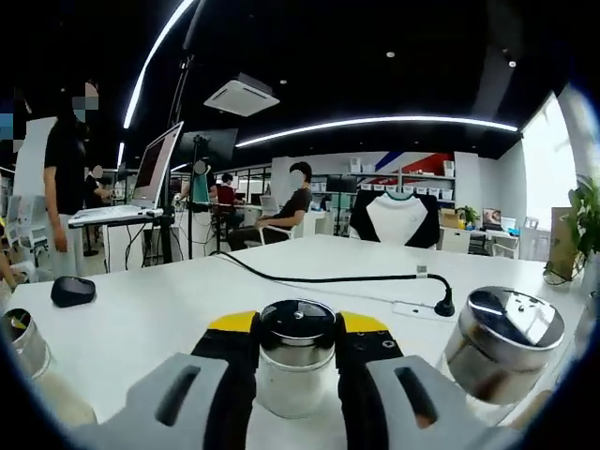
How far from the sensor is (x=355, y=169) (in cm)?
493.0

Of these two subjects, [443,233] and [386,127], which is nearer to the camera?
[443,233]

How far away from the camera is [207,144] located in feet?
5.293

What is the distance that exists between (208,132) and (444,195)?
468.3 centimetres

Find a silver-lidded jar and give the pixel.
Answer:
(502, 343)

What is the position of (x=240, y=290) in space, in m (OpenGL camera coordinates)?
(-0.099, -0.115, -0.323)

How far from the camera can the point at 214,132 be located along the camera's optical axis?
5.406 ft

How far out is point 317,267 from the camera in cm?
47.6

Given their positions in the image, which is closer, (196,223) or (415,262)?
(415,262)

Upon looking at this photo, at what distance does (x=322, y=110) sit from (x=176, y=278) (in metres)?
4.048

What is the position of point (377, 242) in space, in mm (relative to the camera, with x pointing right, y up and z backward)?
(392, -88, -906)

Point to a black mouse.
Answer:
(72, 291)

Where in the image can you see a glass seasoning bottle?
[296, 361]

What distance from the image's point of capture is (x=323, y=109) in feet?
11.291

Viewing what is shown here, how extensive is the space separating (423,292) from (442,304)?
0.281 ft

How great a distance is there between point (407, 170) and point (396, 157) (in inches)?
18.29

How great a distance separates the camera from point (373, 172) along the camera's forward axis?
4.817 meters

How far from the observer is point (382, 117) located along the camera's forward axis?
293.3cm

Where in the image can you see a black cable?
[338,279]

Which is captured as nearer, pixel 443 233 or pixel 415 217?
pixel 415 217

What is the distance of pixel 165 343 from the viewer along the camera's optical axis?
0.494ft
